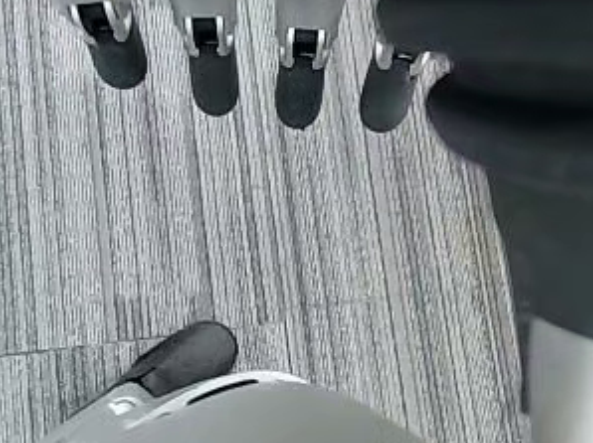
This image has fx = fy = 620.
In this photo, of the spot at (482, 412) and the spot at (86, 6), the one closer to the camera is the spot at (86, 6).
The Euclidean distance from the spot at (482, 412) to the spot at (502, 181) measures 643 mm.
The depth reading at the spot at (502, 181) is 69 mm.
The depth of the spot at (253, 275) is 635 mm.
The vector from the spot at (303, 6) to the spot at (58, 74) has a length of 558 mm.
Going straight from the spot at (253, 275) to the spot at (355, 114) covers 216 mm.
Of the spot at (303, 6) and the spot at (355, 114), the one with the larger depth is the spot at (355, 114).
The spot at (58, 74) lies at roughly 643 mm from the camera.
